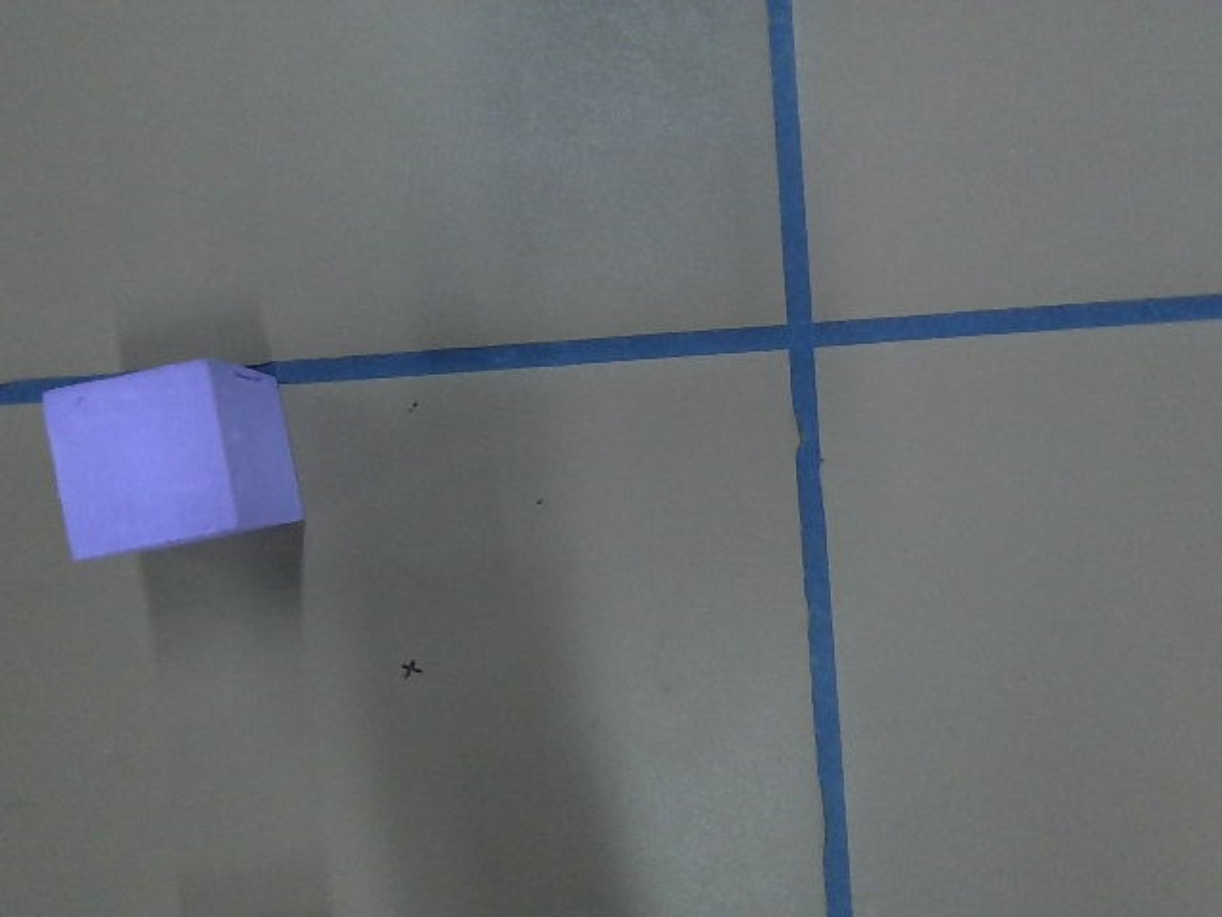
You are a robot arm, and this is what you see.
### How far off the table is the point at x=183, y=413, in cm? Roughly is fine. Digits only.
6

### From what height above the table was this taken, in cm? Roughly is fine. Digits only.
36

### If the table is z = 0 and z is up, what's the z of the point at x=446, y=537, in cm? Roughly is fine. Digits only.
0

